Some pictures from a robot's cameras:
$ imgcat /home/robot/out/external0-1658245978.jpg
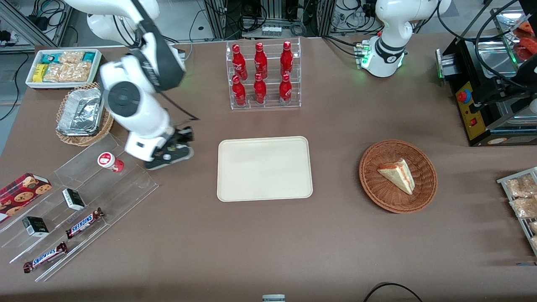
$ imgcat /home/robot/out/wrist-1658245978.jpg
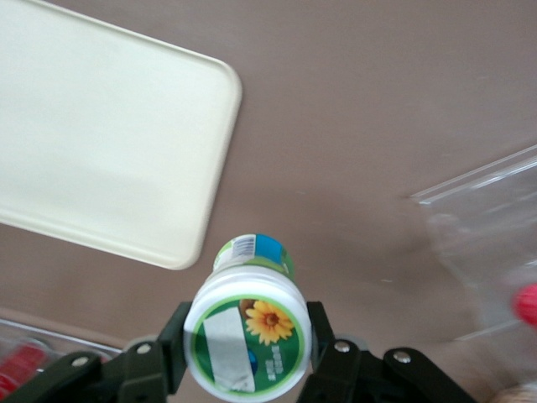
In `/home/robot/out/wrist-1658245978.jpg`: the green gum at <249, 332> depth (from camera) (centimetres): 12.9
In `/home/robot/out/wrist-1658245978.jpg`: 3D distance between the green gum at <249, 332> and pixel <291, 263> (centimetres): 8.2
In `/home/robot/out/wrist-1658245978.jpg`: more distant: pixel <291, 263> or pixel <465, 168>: pixel <465, 168>
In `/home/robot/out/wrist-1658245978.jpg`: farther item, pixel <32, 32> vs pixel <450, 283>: pixel <450, 283>
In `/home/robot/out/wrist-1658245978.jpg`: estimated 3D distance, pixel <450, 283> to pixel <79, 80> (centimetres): 53.7
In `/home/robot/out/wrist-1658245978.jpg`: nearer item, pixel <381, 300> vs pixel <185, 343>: pixel <185, 343>
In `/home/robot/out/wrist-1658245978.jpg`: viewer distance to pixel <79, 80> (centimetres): 36.7
